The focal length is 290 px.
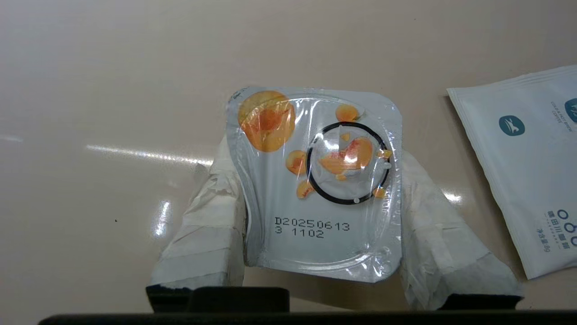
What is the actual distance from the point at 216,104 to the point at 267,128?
8.7 cm

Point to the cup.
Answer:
[316,180]

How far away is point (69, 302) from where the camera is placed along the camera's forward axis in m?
0.160

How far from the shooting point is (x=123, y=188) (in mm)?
175

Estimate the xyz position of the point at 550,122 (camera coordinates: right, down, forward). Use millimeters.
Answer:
(133, -21, 148)

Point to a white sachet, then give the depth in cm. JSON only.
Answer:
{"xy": [532, 167], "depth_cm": 14.2}

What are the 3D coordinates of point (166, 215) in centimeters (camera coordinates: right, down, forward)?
(-7.0, 3.0, 16.7)

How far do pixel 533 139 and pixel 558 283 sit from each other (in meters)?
0.068

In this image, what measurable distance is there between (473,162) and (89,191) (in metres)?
0.219

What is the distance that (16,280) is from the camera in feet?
0.550

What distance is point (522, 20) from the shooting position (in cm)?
17.1

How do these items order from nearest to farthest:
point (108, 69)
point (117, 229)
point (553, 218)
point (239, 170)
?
point (239, 170), point (553, 218), point (117, 229), point (108, 69)

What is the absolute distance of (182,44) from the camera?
20.1 cm

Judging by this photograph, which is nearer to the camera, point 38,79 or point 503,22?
point 503,22

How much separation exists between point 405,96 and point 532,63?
0.232 feet

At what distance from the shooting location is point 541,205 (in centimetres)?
13.6

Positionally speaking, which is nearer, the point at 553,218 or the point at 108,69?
the point at 553,218

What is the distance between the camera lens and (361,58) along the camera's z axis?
0.179m

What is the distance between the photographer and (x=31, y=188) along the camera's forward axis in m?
0.184
